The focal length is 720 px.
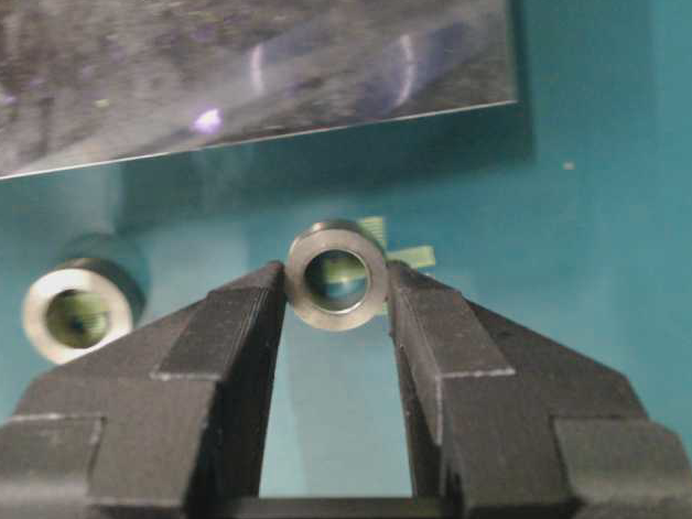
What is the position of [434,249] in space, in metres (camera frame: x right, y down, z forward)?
(0.022, -0.002, 0.175)

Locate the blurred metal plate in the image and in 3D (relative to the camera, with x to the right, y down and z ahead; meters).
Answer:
(248, 69), at (-0.019, -0.036, 0.138)

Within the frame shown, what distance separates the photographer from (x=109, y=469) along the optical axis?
0.078 m

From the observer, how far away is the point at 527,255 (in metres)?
0.176

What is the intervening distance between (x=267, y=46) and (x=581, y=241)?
0.090 meters

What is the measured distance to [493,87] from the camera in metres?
0.141

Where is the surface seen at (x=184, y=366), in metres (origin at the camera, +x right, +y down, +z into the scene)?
(-0.021, 0.014, 0.094)

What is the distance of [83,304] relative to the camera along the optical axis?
17.6 cm

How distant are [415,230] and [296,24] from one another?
0.059 meters

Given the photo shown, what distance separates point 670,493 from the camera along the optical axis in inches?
3.03

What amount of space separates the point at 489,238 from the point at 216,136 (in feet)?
0.235

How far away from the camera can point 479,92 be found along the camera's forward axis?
14.1 centimetres

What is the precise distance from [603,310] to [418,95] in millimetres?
79

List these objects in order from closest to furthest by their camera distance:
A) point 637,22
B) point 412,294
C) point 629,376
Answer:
1. point 412,294
2. point 637,22
3. point 629,376

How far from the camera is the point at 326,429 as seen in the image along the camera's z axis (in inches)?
7.39

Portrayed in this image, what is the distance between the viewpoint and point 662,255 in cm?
17.7

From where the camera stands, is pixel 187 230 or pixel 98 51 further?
pixel 187 230

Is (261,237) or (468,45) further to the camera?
(261,237)
